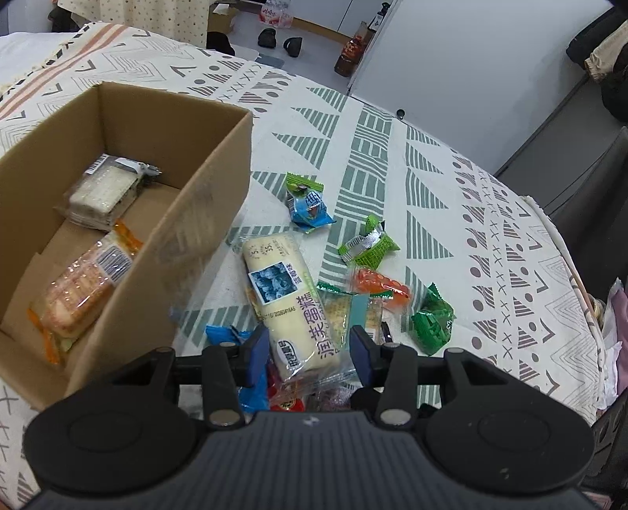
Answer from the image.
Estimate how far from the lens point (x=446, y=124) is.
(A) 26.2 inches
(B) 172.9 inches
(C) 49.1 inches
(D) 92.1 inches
(C)
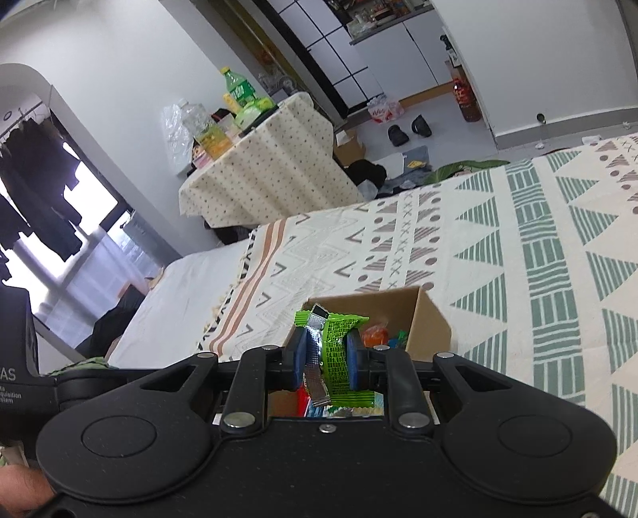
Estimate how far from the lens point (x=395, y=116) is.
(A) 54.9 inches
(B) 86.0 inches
(B)
